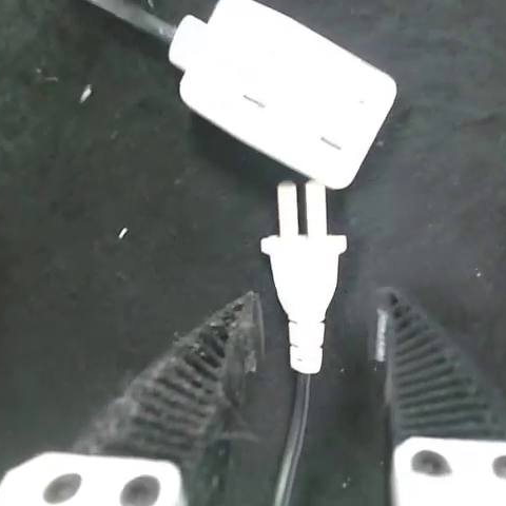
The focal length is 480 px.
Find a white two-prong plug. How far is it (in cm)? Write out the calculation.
Pixel: (305, 260)
Endpoints: (272, 269), (337, 283)
Apparent size = √((337 − 272)² + (283 − 269)²) = 66 px
True size ≈ 1.9 cm
Distance = focal length × true size / apparent size = 480 × 1.9 / 66 = 13.8 cm
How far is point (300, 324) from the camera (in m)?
0.13
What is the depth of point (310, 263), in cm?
12.9
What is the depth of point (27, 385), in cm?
14.1
